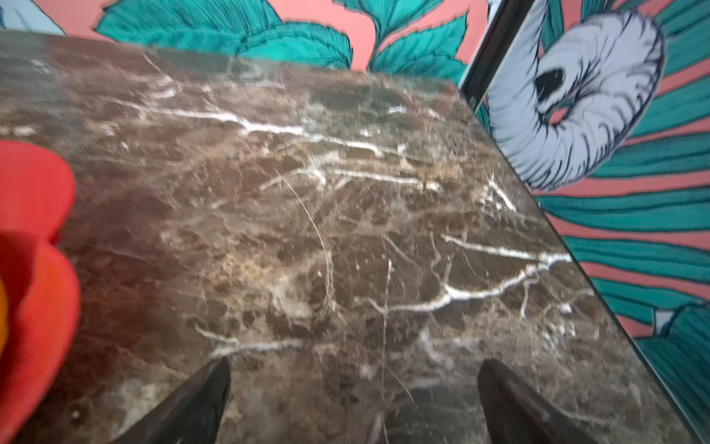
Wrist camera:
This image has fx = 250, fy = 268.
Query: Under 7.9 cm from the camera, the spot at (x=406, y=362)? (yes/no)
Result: No.
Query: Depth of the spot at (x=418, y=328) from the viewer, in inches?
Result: 6.3 in.
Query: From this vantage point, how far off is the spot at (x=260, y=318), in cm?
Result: 14.9 cm.
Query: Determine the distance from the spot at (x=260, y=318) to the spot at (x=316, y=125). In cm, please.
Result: 19.3 cm.
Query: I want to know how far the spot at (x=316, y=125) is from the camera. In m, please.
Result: 0.266 m.
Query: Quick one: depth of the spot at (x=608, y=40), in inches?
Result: 10.0 in.
